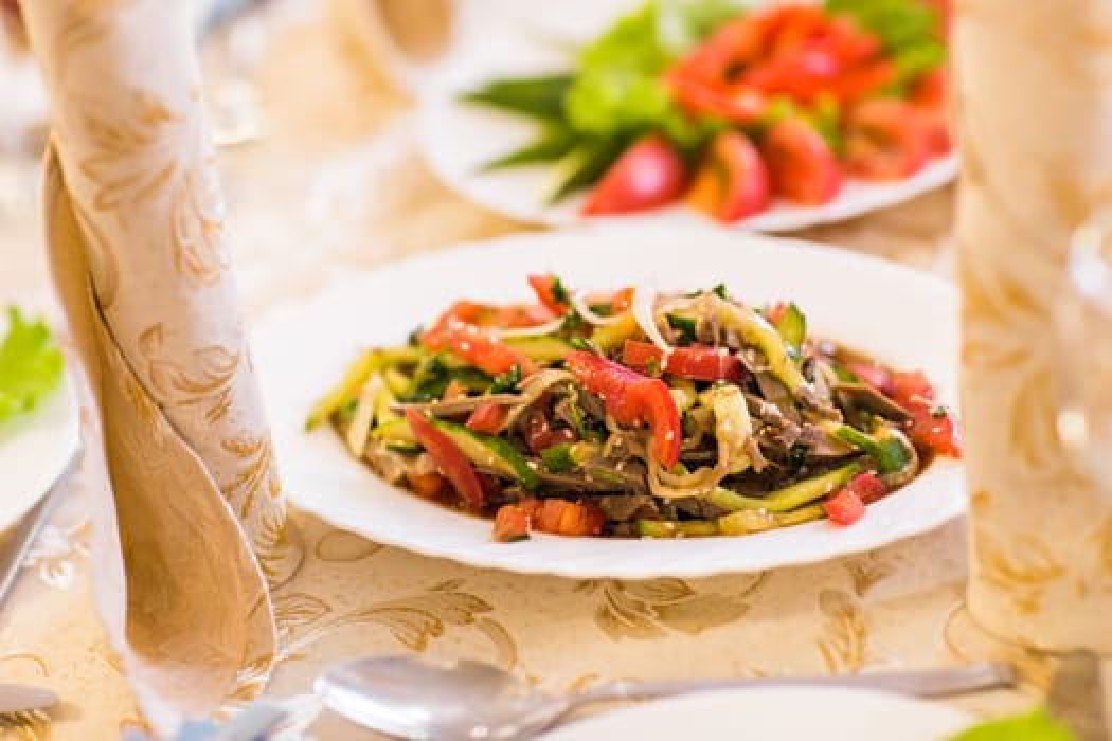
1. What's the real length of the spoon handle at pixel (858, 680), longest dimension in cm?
about 13.0 cm
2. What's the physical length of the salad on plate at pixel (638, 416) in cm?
about 21.7 cm
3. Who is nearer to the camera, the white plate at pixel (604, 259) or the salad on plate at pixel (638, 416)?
the salad on plate
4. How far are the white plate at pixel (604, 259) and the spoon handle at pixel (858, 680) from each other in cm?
about 31.4 cm
